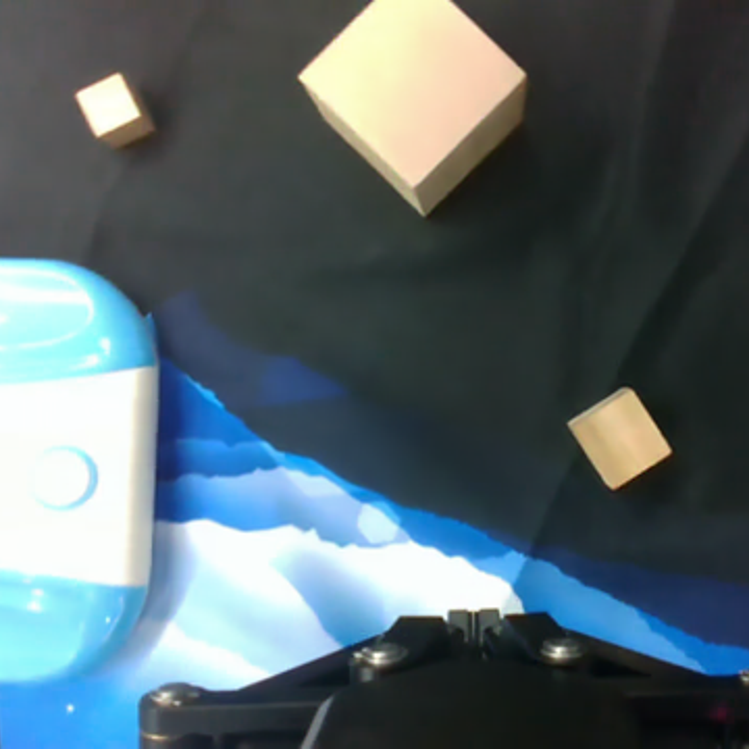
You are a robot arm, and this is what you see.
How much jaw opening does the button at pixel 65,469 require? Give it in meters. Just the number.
0.023

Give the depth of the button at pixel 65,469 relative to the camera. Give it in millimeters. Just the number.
376

